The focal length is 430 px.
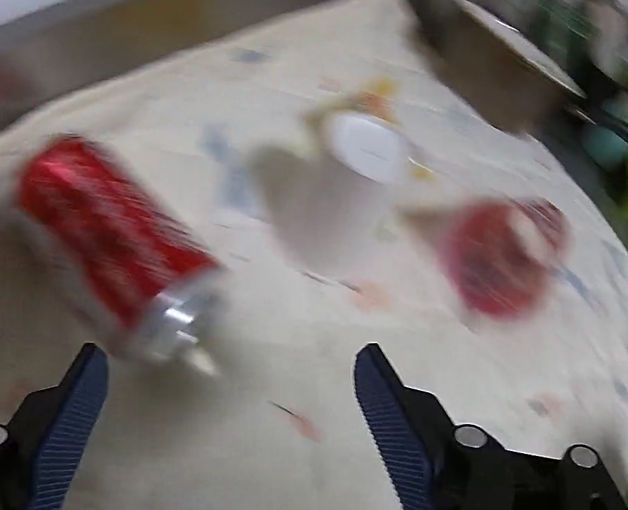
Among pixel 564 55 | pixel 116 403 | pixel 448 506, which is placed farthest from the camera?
pixel 564 55

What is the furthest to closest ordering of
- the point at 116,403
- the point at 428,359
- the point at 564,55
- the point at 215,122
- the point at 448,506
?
1. the point at 564,55
2. the point at 215,122
3. the point at 428,359
4. the point at 116,403
5. the point at 448,506

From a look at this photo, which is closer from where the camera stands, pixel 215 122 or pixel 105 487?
pixel 105 487

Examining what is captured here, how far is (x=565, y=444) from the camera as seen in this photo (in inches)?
10.21

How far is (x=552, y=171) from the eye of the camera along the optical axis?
46.0 cm

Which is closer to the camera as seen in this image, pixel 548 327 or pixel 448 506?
pixel 448 506

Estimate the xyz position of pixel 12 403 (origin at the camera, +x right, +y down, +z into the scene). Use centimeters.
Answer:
(-14.2, 7.5, 16.0)

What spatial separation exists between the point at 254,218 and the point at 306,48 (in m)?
0.205

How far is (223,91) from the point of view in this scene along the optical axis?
31.1cm

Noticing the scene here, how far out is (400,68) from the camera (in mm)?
462

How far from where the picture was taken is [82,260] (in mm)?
161

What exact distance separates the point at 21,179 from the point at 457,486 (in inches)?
8.23

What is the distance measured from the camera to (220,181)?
11.03 inches

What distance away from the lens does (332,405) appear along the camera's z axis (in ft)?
0.735

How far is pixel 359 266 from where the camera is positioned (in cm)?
28.0

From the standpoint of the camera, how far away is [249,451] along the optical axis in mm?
195

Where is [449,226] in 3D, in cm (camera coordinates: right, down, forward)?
(11.1, -2.2, 33.5)

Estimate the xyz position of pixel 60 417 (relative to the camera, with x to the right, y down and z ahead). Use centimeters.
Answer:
(-5.1, 3.5, 7.2)

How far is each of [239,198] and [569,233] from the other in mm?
348

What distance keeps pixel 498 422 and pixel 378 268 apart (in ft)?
0.445

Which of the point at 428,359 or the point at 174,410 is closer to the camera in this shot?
the point at 174,410

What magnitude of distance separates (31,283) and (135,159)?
0.108m

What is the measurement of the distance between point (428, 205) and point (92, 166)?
255mm
